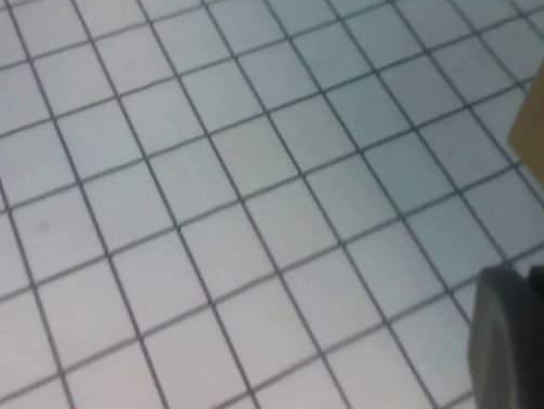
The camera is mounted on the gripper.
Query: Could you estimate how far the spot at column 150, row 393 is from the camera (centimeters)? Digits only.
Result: 32.5
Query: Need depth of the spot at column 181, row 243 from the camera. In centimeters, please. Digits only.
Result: 36.5
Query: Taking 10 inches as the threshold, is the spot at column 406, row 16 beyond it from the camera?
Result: yes
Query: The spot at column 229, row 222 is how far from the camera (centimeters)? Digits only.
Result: 37.5
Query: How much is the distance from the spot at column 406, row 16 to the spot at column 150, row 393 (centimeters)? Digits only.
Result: 31.2
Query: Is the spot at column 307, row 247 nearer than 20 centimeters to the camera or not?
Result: no
